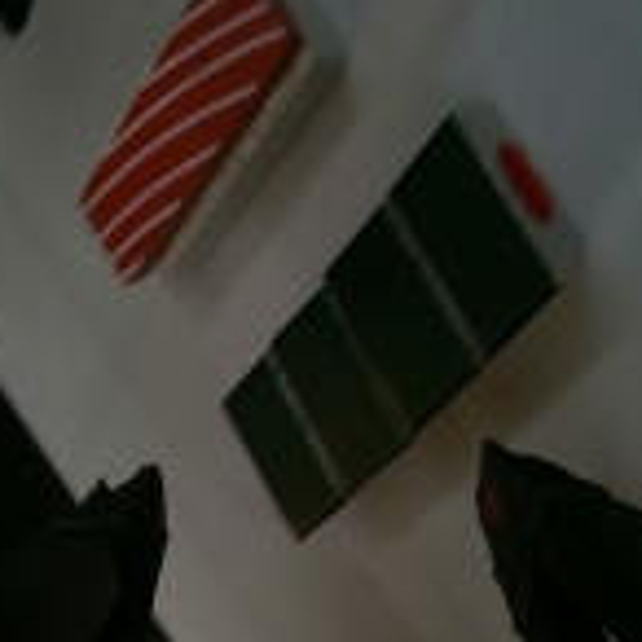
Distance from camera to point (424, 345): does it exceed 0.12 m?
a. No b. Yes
b
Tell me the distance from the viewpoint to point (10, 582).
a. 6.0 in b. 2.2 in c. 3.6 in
c
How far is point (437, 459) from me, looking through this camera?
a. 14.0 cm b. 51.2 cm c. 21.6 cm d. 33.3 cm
c
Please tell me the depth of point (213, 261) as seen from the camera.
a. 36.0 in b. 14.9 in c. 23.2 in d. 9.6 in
d
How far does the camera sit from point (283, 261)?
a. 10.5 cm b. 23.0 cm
b
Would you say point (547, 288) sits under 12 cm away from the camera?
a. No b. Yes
a
